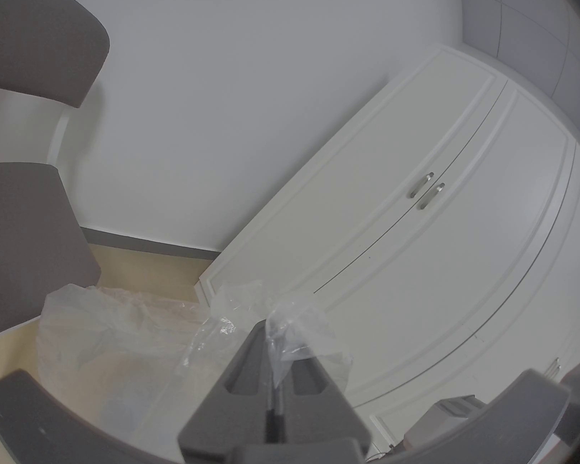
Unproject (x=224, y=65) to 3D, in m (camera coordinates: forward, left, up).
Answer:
(0.434, 0.197, 0.532)

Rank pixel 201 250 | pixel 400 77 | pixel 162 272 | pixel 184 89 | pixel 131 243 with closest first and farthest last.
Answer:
pixel 184 89 → pixel 400 77 → pixel 131 243 → pixel 162 272 → pixel 201 250

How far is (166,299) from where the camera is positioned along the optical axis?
2.395ft

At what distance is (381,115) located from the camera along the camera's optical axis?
58.9cm

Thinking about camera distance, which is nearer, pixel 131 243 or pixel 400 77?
pixel 400 77

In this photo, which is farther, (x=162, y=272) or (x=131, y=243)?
(x=162, y=272)

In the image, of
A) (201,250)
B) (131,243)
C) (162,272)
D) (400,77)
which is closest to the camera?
(400,77)

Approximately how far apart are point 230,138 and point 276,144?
0.23 m

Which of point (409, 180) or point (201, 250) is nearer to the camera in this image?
point (409, 180)

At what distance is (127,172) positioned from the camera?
490mm

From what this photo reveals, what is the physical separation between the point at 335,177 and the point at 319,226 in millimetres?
185

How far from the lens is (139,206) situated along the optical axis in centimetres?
61.0

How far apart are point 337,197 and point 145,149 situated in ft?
2.24

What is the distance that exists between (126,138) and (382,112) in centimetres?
90.6

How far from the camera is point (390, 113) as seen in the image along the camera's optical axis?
573 millimetres

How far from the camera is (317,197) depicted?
0.66 meters

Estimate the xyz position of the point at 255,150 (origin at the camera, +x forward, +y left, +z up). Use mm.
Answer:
(758, 149, 358)

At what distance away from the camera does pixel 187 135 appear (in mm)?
543

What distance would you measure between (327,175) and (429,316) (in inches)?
21.94

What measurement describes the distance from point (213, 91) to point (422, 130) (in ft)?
2.34

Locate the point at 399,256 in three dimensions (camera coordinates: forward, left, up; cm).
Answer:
(49.4, -31.7, -7.1)

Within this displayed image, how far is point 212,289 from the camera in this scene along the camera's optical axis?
2.709ft

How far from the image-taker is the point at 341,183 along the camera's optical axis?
0.62m
